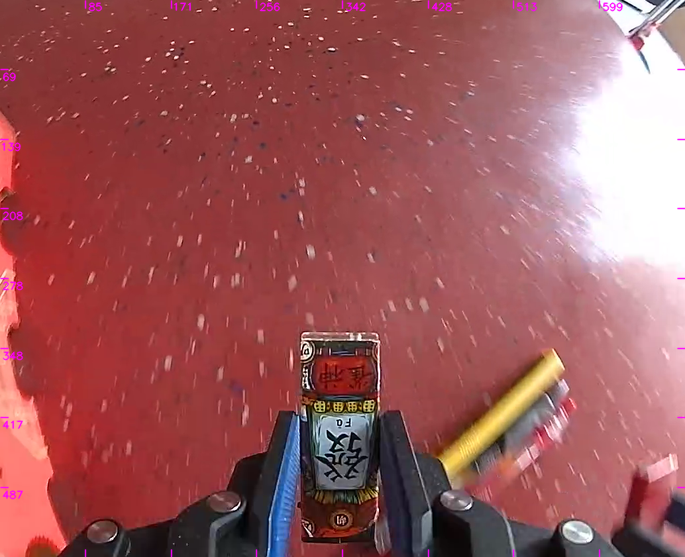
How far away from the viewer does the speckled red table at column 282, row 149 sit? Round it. 9 inches
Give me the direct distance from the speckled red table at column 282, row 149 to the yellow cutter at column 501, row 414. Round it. 8 inches
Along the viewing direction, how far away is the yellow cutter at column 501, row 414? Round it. 8 inches
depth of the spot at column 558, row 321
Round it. 9 inches
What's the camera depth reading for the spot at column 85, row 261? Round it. 7 inches
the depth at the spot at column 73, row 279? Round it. 7 inches
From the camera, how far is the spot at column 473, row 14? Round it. 11 inches
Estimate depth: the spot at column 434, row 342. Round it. 8 inches
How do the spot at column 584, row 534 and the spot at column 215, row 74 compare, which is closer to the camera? The spot at column 584, row 534
